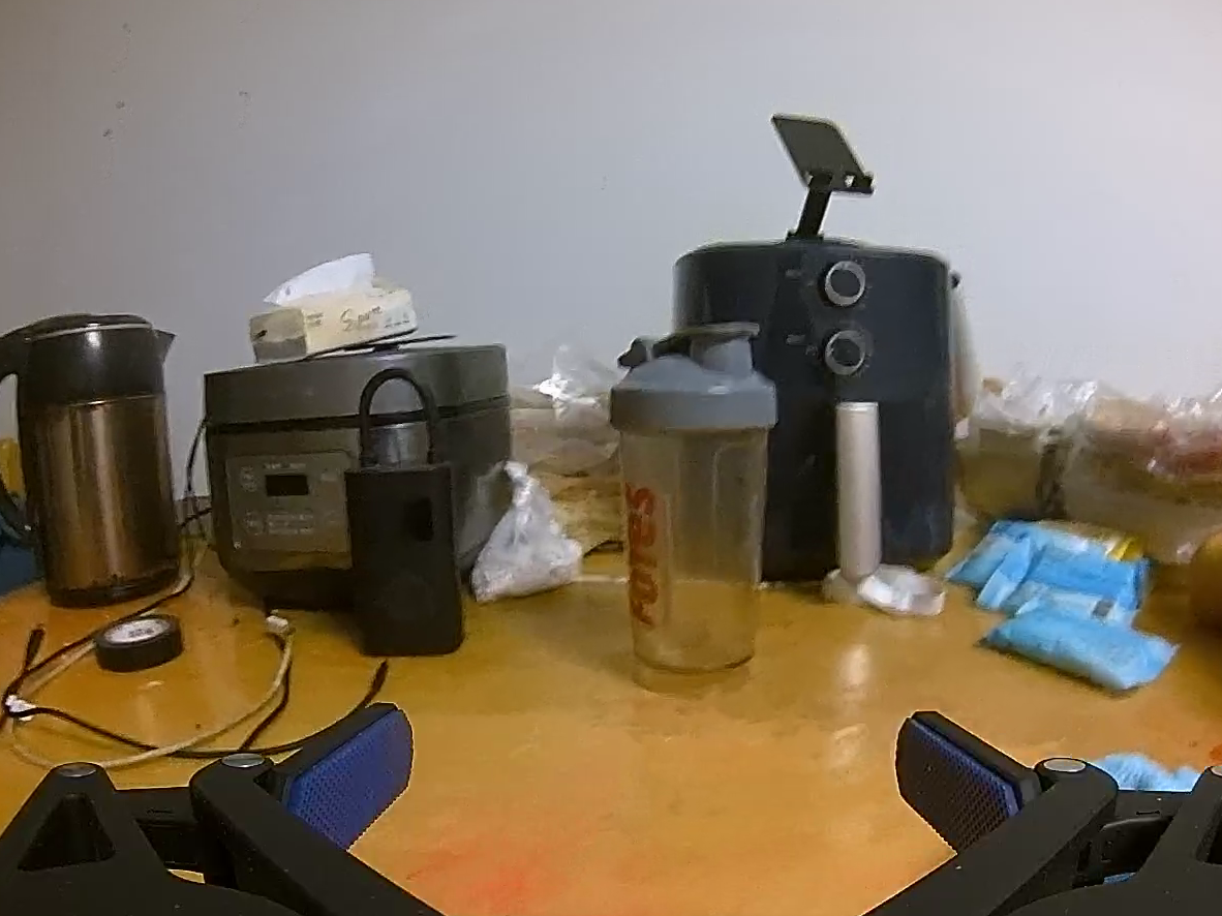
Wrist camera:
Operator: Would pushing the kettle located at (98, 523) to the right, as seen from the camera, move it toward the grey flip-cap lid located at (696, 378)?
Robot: yes
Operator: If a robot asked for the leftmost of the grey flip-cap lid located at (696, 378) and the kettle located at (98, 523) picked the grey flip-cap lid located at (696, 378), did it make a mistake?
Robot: yes
